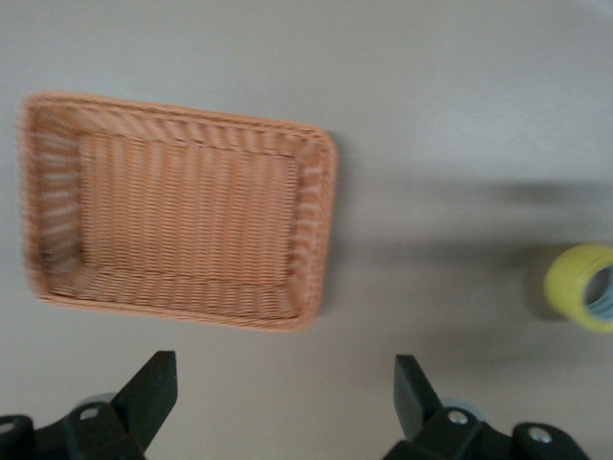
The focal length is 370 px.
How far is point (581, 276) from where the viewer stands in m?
0.47

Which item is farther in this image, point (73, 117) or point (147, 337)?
point (147, 337)

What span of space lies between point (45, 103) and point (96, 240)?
17.2 centimetres

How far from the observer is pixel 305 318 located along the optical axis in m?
0.45

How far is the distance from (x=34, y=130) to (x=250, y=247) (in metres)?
0.27

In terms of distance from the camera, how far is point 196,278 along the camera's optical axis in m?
0.50

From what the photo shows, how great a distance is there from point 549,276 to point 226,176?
46.2cm

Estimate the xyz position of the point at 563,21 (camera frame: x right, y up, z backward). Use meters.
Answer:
(0.310, 0.260, -0.450)

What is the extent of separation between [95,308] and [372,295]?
1.153 ft

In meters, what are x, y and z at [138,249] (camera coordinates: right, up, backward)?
(-0.224, -0.020, -0.485)

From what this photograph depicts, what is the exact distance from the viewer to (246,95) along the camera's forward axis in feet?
1.49

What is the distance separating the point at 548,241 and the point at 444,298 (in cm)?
16.3

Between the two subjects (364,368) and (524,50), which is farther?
(364,368)

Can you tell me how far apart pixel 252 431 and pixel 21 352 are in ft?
1.13

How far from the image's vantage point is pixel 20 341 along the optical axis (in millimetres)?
510

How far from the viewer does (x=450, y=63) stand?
0.46 m

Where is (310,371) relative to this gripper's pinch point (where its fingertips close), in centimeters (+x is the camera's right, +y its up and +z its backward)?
(1.2, -13.6, -37.2)

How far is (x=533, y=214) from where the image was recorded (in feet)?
1.64

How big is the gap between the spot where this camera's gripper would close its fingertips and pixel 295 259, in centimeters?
32.1

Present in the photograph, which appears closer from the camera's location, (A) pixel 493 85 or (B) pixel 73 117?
(B) pixel 73 117

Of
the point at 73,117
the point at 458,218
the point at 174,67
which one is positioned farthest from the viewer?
the point at 458,218

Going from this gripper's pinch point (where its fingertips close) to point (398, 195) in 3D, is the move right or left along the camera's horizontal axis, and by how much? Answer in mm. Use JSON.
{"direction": "right", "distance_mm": 127}

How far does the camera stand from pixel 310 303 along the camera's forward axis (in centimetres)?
44.8

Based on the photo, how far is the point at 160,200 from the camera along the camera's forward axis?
1.550 ft

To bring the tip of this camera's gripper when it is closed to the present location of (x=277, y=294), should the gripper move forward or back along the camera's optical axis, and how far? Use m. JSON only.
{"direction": "forward", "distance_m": 0.326}

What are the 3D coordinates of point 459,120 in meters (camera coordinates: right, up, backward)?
(0.191, 0.145, -0.470)

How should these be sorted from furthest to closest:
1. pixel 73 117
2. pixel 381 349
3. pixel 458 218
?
pixel 381 349 → pixel 458 218 → pixel 73 117
